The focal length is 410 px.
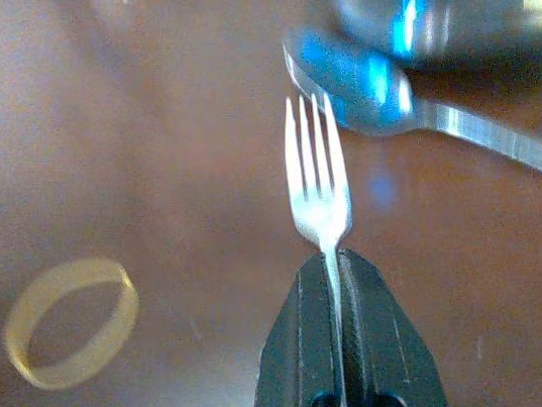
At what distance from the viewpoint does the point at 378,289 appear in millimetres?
86

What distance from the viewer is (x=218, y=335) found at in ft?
0.447

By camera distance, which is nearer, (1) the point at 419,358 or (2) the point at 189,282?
(1) the point at 419,358

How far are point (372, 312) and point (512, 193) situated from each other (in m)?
0.100

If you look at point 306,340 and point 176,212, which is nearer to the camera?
point 306,340

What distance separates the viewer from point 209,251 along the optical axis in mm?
156

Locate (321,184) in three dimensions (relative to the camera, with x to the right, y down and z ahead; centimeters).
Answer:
(1.7, -0.6, 14.0)

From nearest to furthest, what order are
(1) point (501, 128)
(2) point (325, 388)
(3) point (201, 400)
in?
(2) point (325, 388)
(3) point (201, 400)
(1) point (501, 128)

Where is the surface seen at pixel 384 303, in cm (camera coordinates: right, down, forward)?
(2.3, 2.0, 8.1)

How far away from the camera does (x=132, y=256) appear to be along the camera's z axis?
16.4 cm

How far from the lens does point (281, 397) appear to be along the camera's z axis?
0.065m

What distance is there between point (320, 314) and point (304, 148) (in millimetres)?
93

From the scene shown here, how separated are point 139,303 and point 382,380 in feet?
0.356

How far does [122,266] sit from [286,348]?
108 mm

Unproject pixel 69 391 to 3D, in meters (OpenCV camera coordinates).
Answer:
(-0.067, 0.063, 0.138)

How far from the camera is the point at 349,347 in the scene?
0.073 m

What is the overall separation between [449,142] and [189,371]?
0.423 ft

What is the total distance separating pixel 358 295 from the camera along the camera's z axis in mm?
83

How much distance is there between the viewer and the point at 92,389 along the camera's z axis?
5.38 inches

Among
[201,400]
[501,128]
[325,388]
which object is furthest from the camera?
[501,128]

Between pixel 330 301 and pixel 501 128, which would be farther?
pixel 501 128

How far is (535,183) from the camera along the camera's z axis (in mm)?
147
